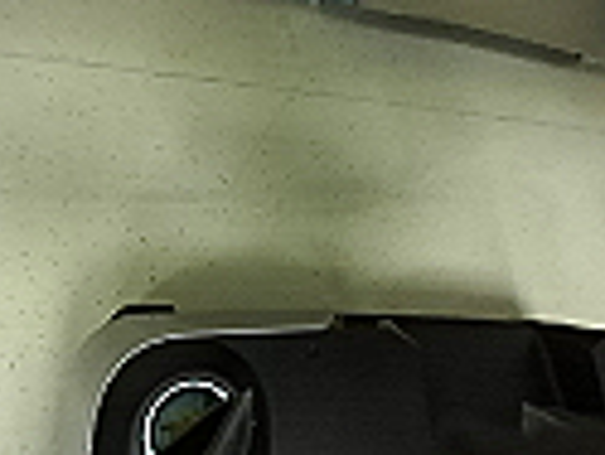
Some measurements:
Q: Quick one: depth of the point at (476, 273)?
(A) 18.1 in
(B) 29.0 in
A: B
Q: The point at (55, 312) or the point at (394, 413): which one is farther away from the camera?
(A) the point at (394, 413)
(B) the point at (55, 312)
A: B
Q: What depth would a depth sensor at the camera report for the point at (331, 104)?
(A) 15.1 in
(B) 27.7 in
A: B
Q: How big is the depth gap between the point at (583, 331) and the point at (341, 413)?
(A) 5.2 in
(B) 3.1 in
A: A
